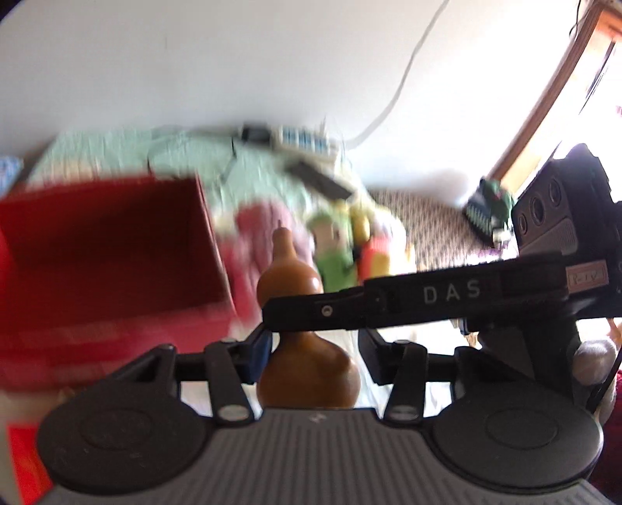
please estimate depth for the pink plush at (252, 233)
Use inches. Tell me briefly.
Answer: 12.9 inches or so.
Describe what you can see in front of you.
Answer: A brown gourd is between my black gripper's jaws, with an open red box on the left and colourful soft toys, a power strip and a pale green cloth blurred behind.
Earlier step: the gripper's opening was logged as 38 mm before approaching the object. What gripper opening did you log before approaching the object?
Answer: The logged gripper opening was 38 mm.
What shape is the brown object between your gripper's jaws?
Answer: It has two rounded bulbs with a narrow waist between them and a short neck on top.
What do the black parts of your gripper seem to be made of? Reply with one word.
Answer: Plastic
